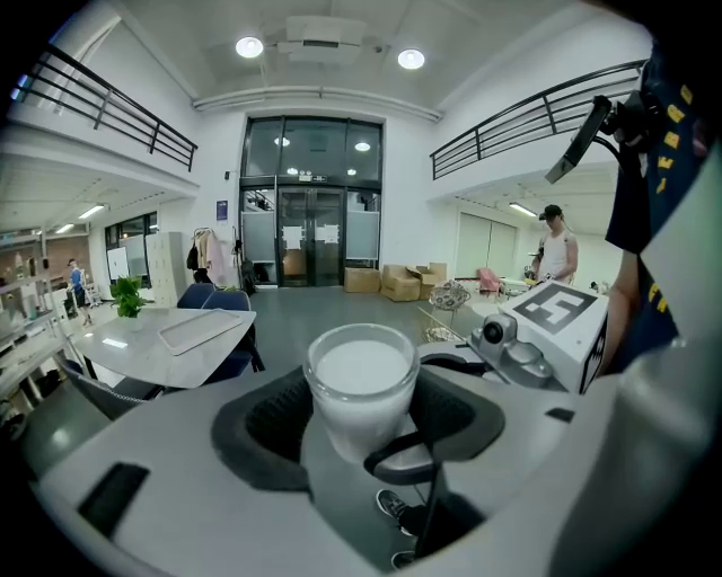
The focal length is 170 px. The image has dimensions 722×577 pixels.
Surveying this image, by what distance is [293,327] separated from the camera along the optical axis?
236.8cm

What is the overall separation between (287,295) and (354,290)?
1554 mm

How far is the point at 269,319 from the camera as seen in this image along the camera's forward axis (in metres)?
2.531

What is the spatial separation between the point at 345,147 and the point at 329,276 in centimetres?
349.5

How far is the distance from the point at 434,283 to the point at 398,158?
3325mm

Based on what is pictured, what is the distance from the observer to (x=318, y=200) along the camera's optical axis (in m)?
3.895

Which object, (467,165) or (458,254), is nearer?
(467,165)

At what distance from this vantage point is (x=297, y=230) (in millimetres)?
3960

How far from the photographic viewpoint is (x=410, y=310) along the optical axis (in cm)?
312.9

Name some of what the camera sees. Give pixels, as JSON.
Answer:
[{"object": "upright frosted white glass cup", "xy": [362, 372]}]

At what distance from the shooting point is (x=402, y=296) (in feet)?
11.361

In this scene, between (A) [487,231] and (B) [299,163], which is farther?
(A) [487,231]

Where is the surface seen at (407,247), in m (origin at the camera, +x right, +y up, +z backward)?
(1.252, 1.015, -4.405)

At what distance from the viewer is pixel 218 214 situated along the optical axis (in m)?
3.117

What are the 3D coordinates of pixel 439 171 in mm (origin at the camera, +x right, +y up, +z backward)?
(2070, 3003, -3781)

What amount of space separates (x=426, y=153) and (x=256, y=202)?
15.391 feet

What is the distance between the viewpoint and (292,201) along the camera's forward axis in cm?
375.4

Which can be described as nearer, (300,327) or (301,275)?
(300,327)
